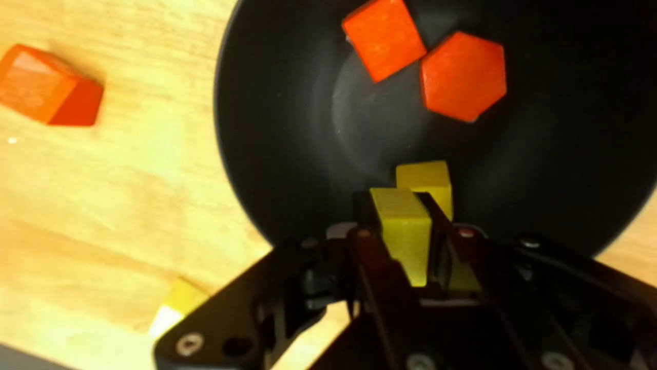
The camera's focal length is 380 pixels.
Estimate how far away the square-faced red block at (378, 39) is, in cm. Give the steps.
Actual span ~ 2.7 cm
Opposite edges: (357, 52), (412, 20)
Span in pixels = sqrt((412 - 357)**2 + (52 - 20)**2) = 64 px
Distance from the camera = focal length * actual span / span in pixels = 380 * 2.7 / 64 = 16.0 cm
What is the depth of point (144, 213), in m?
0.265
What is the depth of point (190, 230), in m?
0.263
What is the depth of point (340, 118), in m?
0.208
